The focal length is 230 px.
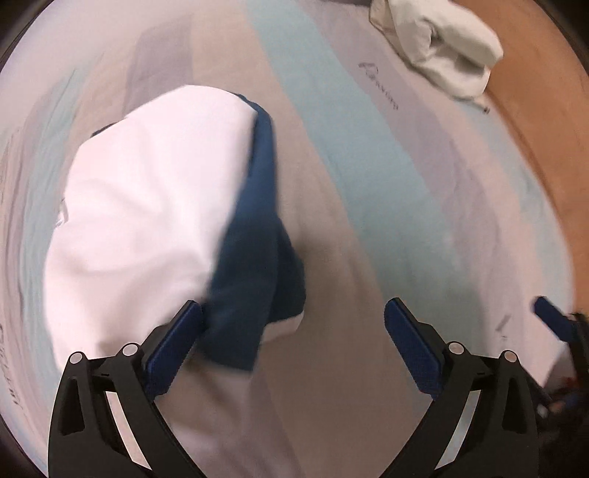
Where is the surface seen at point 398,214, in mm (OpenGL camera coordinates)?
(128, 31, -249)

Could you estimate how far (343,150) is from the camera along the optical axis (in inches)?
10.72

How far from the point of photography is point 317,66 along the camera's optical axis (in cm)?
32.7

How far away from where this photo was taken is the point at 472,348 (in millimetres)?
210

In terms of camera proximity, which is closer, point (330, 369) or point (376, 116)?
point (330, 369)

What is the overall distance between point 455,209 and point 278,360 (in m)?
0.30

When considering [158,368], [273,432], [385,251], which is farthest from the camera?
[385,251]

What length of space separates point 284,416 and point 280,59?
52.5cm

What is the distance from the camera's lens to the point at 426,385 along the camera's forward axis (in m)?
0.06

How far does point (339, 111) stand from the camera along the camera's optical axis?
30.1 centimetres

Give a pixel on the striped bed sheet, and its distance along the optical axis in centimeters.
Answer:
[368,183], 25.9 centimeters

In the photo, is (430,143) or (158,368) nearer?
(158,368)

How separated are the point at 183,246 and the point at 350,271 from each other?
0.518ft

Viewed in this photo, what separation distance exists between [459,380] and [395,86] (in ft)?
1.64

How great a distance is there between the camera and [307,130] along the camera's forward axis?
0.908 feet

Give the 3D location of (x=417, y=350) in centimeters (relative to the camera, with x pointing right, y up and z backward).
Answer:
(5.3, -4.7, -7.6)

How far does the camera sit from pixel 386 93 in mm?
338

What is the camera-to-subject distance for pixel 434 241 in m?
0.24
